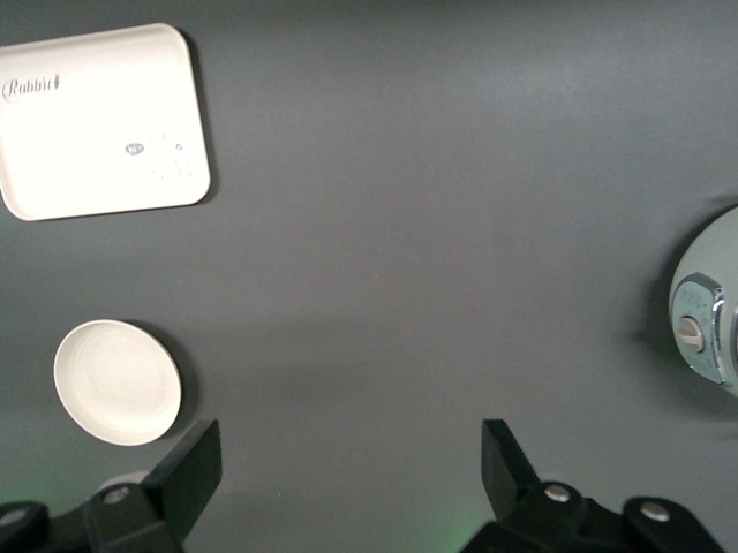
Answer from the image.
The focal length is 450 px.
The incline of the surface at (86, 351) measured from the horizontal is 18°.
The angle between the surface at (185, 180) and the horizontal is 2°.
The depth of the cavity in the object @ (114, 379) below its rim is 1.9 cm.
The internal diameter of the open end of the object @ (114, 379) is 18.1 cm.
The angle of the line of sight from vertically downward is 14°.
